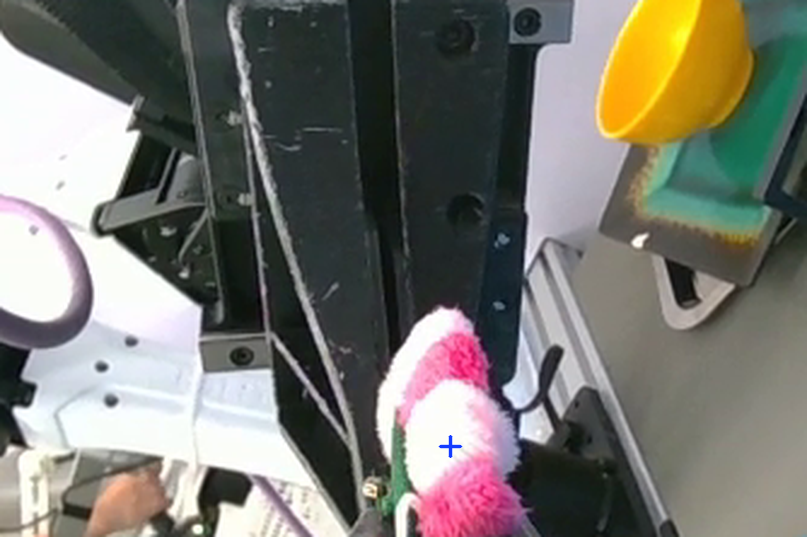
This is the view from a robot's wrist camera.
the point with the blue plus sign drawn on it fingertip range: 1.1 in
